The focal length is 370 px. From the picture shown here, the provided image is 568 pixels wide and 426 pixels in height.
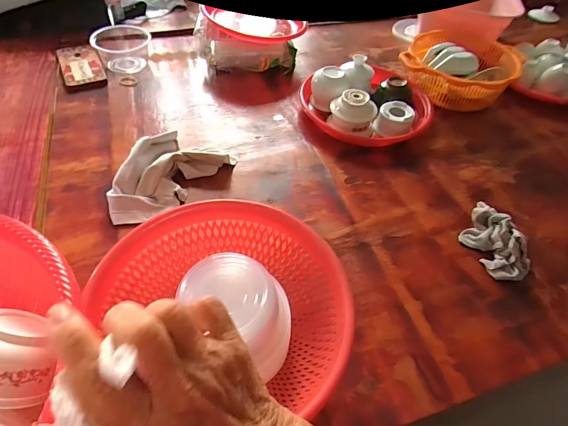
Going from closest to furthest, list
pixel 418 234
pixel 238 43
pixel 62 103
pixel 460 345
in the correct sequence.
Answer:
pixel 460 345
pixel 418 234
pixel 62 103
pixel 238 43

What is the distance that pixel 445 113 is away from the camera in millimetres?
749

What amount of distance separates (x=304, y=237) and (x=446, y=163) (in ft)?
1.218

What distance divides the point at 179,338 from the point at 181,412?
3.6 centimetres

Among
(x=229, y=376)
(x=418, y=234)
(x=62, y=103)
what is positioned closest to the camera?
(x=229, y=376)

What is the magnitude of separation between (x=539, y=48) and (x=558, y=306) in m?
0.654

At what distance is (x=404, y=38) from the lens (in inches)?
37.30

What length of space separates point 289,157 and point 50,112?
0.445 metres

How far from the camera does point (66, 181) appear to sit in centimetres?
56.4

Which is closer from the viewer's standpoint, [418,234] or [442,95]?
[418,234]

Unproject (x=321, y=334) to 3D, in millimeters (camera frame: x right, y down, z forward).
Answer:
(41, 131, 400)

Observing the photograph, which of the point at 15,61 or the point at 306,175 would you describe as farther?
the point at 15,61

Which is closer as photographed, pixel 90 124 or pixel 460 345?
pixel 460 345

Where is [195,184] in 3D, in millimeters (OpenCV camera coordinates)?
(-141, -45, 590)

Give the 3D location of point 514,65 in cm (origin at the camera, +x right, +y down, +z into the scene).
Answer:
(44.8, -28.7, 71.9)

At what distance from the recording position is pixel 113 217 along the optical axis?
0.526 meters

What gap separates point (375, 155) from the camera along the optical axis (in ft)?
2.123

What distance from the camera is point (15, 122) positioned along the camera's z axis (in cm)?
64.9

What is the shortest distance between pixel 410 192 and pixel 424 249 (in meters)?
0.109

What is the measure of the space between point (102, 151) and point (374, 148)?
466 millimetres

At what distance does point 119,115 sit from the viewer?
2.232 ft

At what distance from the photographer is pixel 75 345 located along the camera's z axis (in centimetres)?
18.0

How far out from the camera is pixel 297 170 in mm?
619
